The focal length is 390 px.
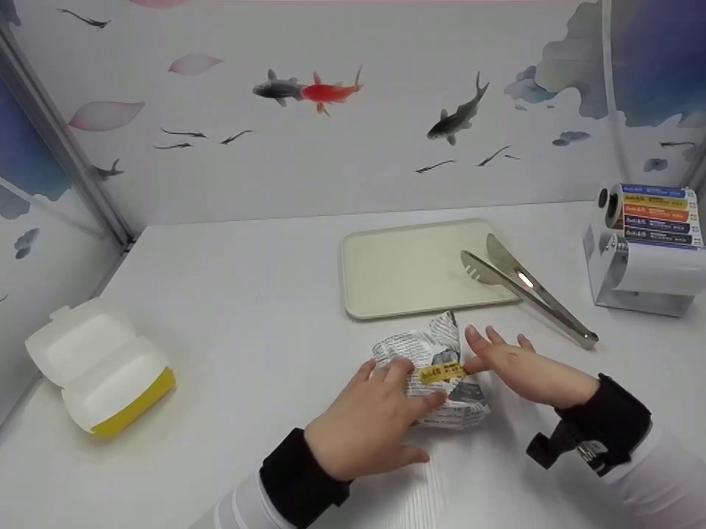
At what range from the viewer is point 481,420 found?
0.471 meters

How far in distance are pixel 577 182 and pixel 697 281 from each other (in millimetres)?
326

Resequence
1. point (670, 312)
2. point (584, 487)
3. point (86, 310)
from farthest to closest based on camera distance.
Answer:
point (86, 310), point (670, 312), point (584, 487)

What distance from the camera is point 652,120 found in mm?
685

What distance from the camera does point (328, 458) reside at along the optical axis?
1.157 ft

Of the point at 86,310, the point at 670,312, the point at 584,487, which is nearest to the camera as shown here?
the point at 584,487

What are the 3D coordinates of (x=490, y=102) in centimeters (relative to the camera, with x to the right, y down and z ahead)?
(24.7, -28.9, 68.7)

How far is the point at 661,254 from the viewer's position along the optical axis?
1.696ft

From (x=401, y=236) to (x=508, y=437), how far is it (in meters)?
0.411

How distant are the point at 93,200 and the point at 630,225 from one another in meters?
0.972

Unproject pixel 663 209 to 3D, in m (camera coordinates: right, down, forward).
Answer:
(0.471, -0.083, 0.571)

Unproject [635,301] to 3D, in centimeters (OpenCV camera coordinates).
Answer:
(44.6, 5.9, 59.5)

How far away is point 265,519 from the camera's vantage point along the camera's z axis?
0.340 meters

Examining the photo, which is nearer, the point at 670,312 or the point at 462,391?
the point at 462,391

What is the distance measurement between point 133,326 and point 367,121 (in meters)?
0.527

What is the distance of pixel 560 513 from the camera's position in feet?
1.343

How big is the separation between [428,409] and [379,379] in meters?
0.064

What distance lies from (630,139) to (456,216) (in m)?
0.350

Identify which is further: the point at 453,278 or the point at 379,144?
the point at 379,144

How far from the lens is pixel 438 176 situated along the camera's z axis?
2.572 ft

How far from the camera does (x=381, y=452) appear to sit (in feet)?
1.237

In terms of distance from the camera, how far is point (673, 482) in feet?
1.055
